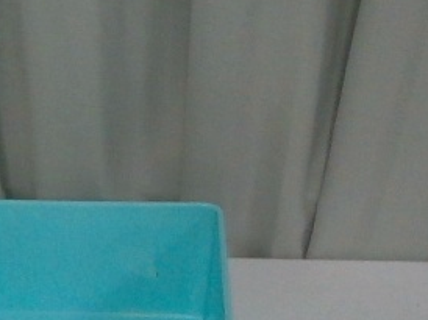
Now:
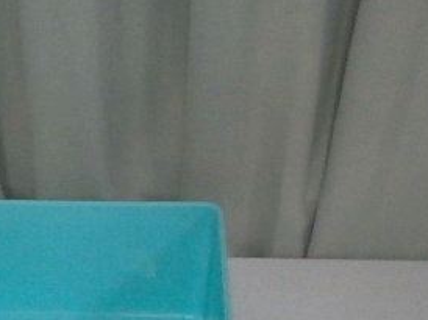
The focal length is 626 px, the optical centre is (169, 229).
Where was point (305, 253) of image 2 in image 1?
[305, 254]
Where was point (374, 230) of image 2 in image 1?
[373, 231]
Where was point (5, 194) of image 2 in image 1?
[5, 194]
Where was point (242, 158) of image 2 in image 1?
[242, 159]
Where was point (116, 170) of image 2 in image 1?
[116, 171]
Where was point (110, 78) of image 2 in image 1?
[110, 79]
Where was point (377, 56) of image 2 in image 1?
[377, 58]
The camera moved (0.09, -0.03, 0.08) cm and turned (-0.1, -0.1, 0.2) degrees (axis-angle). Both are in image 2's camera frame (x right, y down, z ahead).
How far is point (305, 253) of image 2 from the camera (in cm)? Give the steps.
Same point in image 1: (305, 254)
Lens distortion: small
With the camera's turn undone = (305, 254) rotated by (0.1, 0.1, -0.2) degrees = (306, 252)
Parallax in x = 306 - 305 = 1 px, too small to triangulate
Depth by eye ~ 58.5 cm
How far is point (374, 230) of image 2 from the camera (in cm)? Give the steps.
Same point in image 1: (373, 231)
Lens distortion: small
With the camera's turn undone = (373, 231) rotated by (0.1, 0.1, -0.2) degrees = (374, 229)
Parallax in y = 229 - 230 = -1 px, too small to triangulate
Depth by eye ~ 56.1 cm
